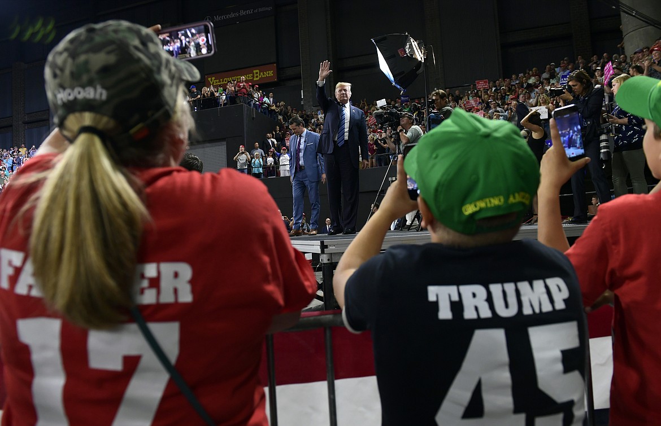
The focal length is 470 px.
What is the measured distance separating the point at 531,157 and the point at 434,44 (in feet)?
62.3

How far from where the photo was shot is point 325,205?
1262 cm

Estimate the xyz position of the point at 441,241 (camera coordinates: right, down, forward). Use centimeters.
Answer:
(23, 6, 96)

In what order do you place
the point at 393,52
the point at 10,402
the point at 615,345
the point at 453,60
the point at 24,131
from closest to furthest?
the point at 10,402 < the point at 615,345 < the point at 393,52 < the point at 453,60 < the point at 24,131

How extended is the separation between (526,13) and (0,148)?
82.6 ft

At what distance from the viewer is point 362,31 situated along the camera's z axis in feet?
63.8

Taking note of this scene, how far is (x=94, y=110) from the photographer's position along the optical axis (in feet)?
2.56

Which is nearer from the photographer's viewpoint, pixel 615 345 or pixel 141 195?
pixel 141 195

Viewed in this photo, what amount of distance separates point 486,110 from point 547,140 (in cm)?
787

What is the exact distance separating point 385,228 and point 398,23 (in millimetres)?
19691

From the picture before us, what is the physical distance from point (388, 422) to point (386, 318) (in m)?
0.21

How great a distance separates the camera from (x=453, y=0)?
18.2 meters

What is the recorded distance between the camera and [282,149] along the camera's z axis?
1468cm

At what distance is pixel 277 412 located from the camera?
144cm

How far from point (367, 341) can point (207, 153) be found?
14.4 metres

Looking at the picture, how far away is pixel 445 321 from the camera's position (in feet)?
2.81

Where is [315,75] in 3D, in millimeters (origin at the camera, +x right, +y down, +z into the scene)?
(-623, -5713, 19625)

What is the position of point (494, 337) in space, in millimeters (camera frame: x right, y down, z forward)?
(295, 225, 851)

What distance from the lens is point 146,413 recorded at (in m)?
0.77

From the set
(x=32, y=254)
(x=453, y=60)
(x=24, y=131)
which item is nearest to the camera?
(x=32, y=254)

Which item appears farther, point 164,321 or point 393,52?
point 393,52

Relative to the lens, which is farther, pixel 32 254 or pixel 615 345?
pixel 615 345

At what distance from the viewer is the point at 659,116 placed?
1132 mm
